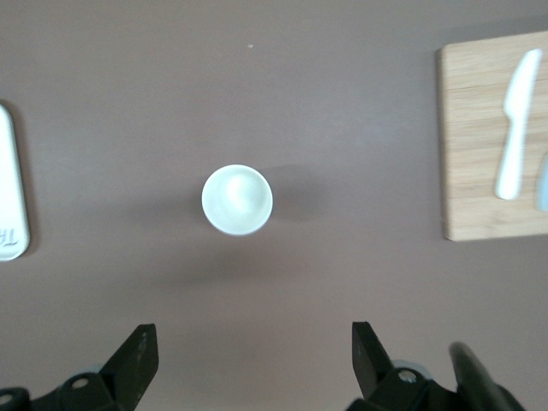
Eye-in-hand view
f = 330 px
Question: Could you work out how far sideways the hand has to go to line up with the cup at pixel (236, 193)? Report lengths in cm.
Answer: Something like 3.7 centimetres left.

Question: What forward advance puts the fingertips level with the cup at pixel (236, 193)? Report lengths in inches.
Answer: 10.6 inches or so.

